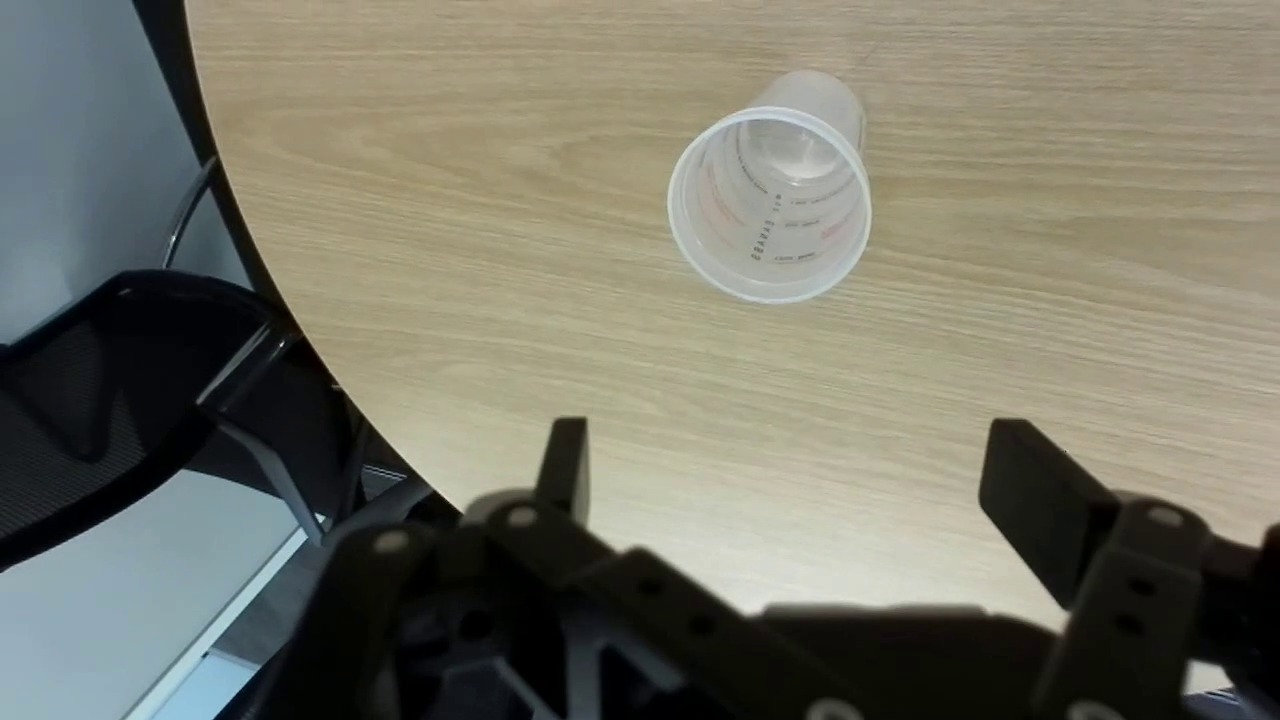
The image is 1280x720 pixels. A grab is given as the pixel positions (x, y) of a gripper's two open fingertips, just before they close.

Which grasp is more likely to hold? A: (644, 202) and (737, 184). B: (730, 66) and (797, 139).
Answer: A

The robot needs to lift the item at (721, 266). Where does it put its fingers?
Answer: [[755, 52], [773, 150]]

